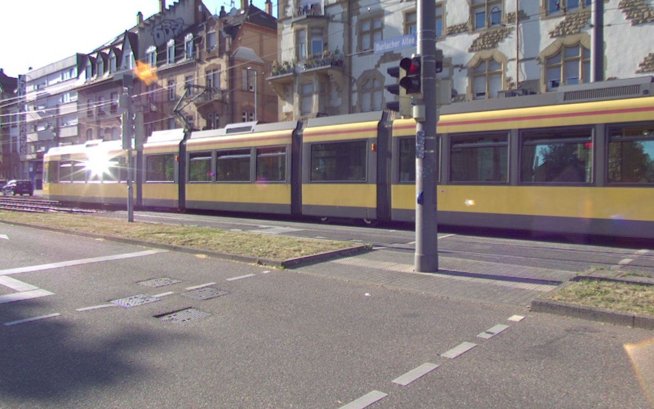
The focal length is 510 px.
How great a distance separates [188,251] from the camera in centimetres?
1000

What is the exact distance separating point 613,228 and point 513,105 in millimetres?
3417

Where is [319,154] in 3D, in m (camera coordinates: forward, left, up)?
(15.77, 0.25, 1.50)

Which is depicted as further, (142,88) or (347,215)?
(142,88)

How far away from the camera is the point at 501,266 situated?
817 centimetres

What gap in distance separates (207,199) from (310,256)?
11.6 metres

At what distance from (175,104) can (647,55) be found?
37231 millimetres

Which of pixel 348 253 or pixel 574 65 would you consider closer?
pixel 348 253

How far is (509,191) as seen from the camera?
1187 centimetres

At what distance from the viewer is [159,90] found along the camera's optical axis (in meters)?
48.4

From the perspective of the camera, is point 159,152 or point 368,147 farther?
point 159,152

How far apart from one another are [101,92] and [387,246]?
54181mm

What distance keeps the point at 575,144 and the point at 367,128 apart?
5.53 m

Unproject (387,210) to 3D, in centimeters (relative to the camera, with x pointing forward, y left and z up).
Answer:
(1413, -167, -16)

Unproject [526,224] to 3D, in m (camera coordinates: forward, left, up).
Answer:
(11.64, -4.50, -0.42)

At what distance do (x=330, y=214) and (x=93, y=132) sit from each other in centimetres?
5036

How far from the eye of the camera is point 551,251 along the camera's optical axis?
10.2 m

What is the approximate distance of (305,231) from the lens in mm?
14265

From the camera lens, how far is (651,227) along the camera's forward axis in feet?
33.0

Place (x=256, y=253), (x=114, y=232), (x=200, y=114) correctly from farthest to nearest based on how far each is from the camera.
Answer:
1. (x=200, y=114)
2. (x=114, y=232)
3. (x=256, y=253)

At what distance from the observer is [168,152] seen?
2138cm

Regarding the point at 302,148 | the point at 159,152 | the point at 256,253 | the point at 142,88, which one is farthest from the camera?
the point at 142,88

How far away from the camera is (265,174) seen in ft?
57.1
